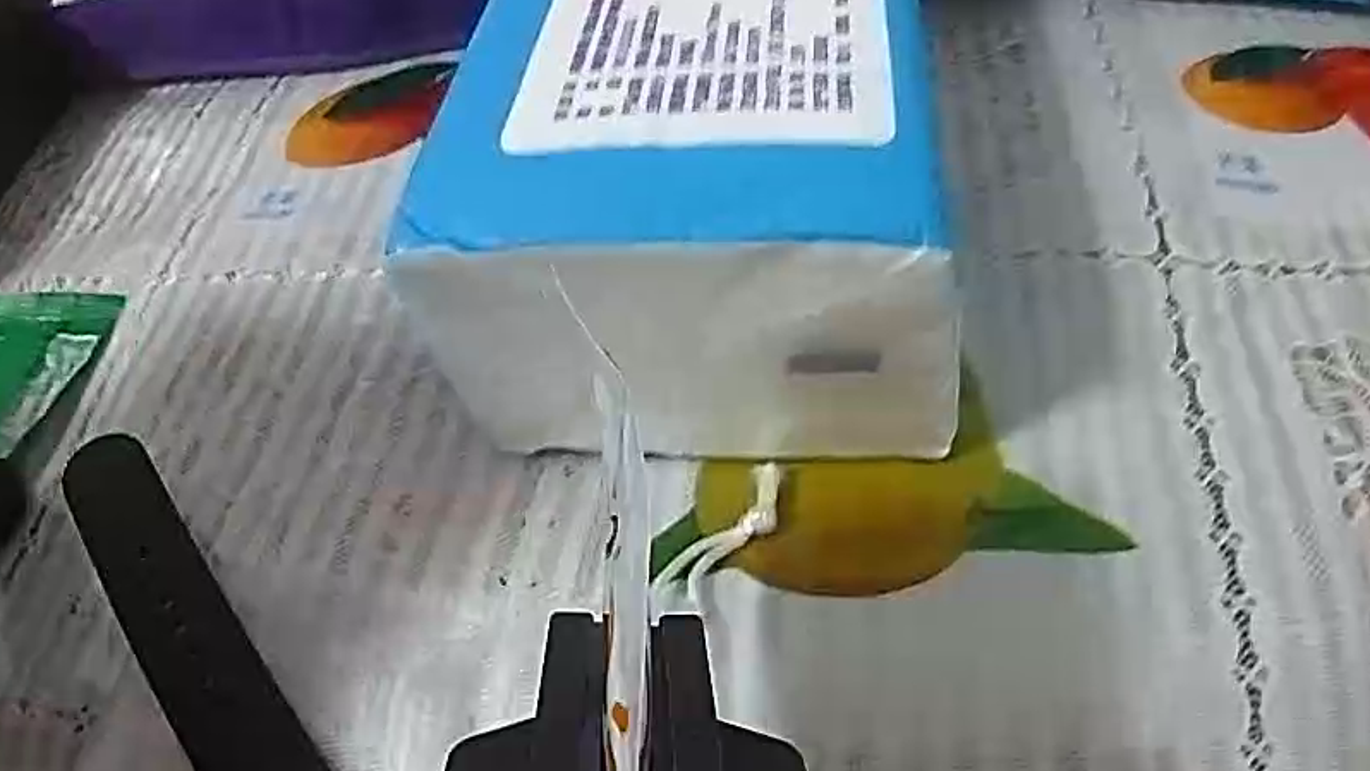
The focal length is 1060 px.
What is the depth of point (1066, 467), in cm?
17.5
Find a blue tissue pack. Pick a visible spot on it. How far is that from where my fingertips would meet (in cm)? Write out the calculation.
Where the fingertips would meet: at (632, 668), depth ~ 12.9 cm
Blue tissue pack: at (689, 165), depth ~ 15.8 cm
Ahead = object depth - fingertip depth = 15.8 - 12.9 = 2.9 cm
Right of the fingertips ~ 0.9 cm
Down from the fingertips ~ -6.8 cm
Total distance = sqrt(ahead**2 + right**2 + down**2) = sqrt(2.9**2 + 0.9**2 + (-6.8)**2) = 7.4 cm
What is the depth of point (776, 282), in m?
0.15
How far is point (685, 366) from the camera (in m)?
0.17
